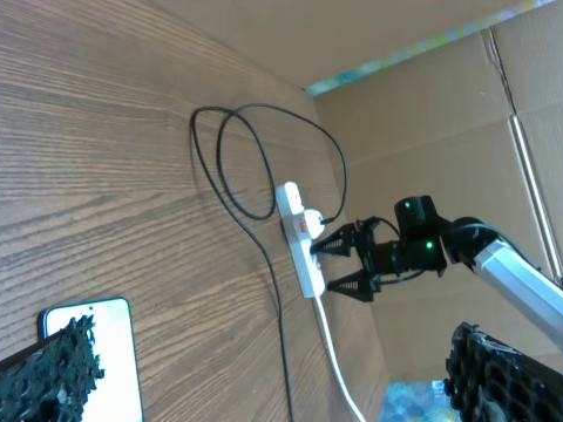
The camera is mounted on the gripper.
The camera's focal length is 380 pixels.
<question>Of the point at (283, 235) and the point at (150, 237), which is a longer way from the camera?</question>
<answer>point at (283, 235)</answer>
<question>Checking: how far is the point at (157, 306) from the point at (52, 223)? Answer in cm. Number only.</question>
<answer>12.7</answer>
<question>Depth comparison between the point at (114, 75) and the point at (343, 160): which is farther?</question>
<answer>point at (343, 160)</answer>
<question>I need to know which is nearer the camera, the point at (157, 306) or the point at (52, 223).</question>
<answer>point at (52, 223)</answer>
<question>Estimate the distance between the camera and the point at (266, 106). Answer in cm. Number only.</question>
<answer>73.9</answer>
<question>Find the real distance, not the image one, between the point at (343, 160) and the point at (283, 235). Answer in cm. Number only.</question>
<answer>44.2</answer>
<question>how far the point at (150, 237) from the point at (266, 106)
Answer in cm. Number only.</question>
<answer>43.5</answer>
